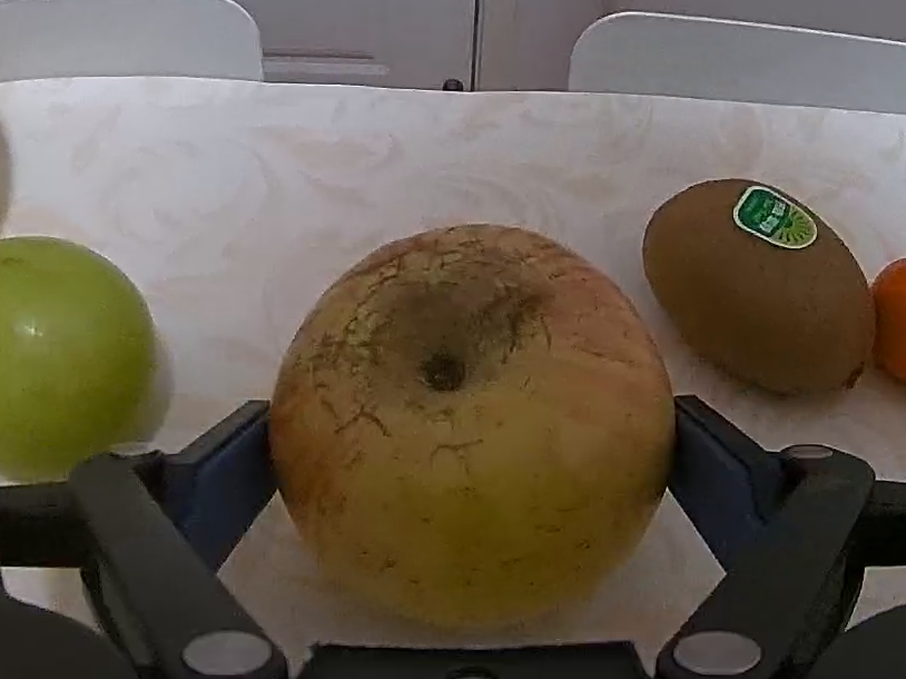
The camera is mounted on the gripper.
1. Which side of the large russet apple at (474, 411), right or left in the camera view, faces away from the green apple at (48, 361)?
right
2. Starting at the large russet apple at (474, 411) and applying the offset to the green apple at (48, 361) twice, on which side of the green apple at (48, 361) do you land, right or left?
left
